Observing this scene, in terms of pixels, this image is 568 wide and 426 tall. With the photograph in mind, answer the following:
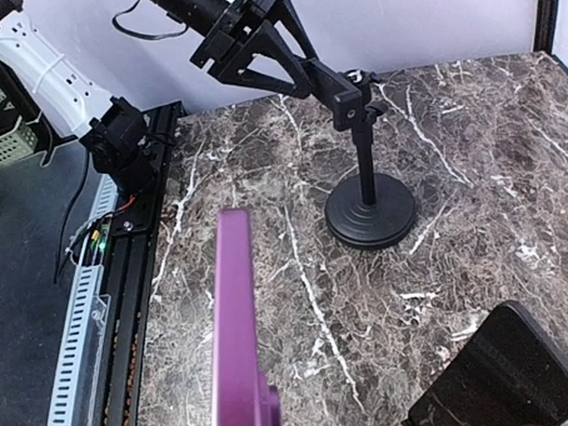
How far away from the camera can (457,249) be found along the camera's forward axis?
466mm

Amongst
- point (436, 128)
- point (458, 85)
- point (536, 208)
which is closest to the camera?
point (536, 208)

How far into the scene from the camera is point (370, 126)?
0.413 meters

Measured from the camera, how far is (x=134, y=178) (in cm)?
60.6

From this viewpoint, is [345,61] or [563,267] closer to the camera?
[563,267]

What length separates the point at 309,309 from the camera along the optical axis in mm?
460

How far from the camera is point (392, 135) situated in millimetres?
605

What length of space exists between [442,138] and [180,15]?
15.83 inches

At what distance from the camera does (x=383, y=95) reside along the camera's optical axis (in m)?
0.668

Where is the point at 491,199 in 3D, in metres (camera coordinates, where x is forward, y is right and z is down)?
(0.497, 0.260, -0.020)

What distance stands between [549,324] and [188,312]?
408 millimetres

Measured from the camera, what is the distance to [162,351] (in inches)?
18.15

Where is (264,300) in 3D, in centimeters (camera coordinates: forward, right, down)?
(47.8, -2.2, 9.9)

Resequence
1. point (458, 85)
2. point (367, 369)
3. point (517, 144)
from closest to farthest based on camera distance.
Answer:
point (367, 369)
point (517, 144)
point (458, 85)

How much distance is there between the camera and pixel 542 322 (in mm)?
386

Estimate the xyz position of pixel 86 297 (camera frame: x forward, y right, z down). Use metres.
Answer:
(0.530, -0.266, 0.114)

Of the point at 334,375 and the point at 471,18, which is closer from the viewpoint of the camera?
the point at 334,375

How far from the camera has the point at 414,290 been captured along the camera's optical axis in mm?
447

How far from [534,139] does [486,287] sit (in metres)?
0.262

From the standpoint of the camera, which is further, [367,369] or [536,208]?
[536,208]

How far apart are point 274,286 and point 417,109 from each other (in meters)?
0.356

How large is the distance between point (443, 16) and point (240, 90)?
398 mm

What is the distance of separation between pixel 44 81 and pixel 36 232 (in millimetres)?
286
